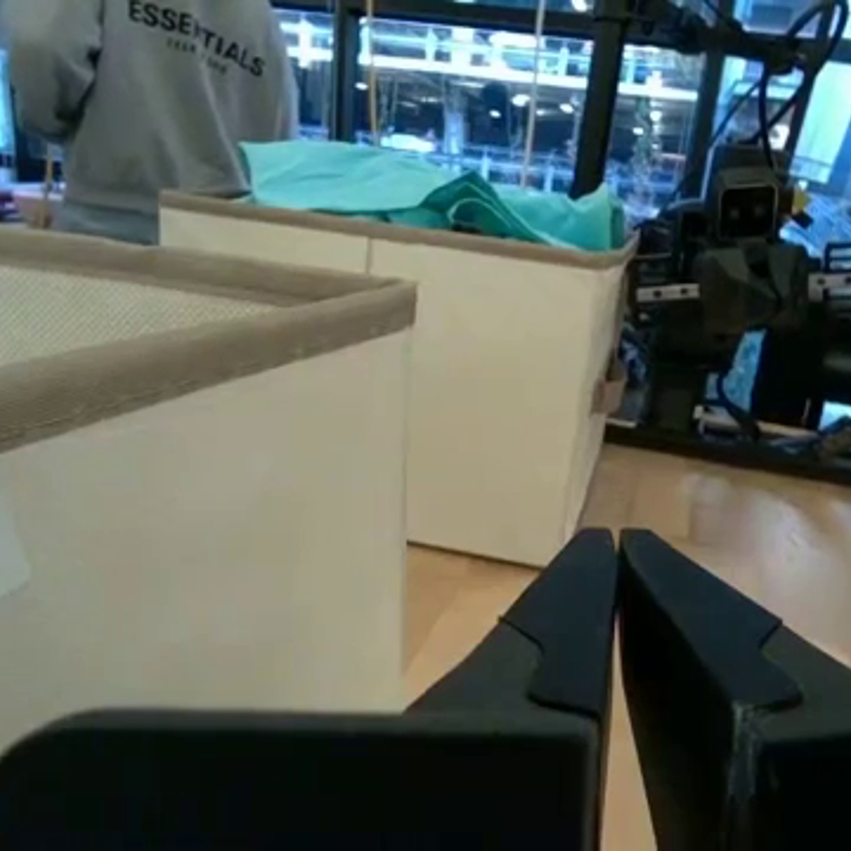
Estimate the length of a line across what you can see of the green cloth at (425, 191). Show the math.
True size ≈ 26.2 cm
Edge pixels: (248, 166), (623, 219)
Size in pixels = sqrt((623 - 248)^2 + (219 - 166)^2) = 379 px
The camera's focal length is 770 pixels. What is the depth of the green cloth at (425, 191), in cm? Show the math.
Distance = focal length * true size / size in pixels = 770 * 26.2 / 379 = 53.2 cm
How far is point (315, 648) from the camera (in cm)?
19.8
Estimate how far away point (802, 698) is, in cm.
6.0
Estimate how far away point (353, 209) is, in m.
0.49
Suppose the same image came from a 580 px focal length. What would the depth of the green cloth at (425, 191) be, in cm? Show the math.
Distance = focal length * true size / size in pixels = 580 * 26.2 / 379 = 40.1 cm
